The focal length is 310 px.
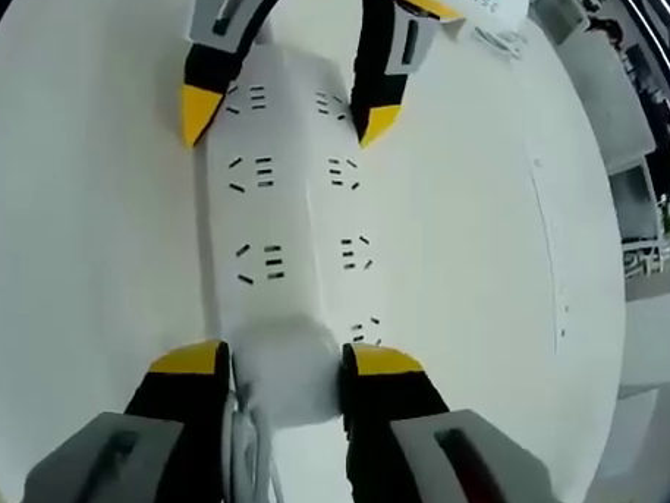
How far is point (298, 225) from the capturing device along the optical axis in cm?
14.9

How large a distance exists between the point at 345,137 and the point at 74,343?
19.0 cm

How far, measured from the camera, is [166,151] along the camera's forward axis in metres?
0.15

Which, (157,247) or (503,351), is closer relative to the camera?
(157,247)

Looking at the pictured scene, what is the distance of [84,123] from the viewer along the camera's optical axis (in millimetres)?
125

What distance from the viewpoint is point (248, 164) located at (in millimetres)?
146

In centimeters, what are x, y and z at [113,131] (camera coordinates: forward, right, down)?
(13.4, -12.6, -6.7)

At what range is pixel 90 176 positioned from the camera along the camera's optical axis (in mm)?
126

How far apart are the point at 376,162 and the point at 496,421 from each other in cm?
26.5

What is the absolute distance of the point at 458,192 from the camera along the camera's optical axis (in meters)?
0.24

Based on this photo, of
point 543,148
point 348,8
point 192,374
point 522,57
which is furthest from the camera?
point 522,57

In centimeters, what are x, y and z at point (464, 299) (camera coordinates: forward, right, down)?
(22.9, 10.2, 4.0)

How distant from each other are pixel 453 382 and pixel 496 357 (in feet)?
0.19

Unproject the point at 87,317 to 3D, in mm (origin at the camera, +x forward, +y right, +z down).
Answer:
(119, -124, 39)

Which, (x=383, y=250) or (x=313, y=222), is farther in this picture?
(x=383, y=250)

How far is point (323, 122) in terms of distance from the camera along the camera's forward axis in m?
0.16

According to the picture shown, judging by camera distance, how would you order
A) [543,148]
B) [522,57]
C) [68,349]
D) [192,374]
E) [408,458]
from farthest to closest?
[522,57] → [543,148] → [68,349] → [192,374] → [408,458]

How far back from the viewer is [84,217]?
0.406 feet

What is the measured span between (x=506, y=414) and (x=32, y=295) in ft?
1.27

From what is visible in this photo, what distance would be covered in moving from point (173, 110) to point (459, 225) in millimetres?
223

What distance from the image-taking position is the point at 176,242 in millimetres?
146

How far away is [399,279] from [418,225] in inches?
1.68

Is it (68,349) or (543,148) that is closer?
(68,349)
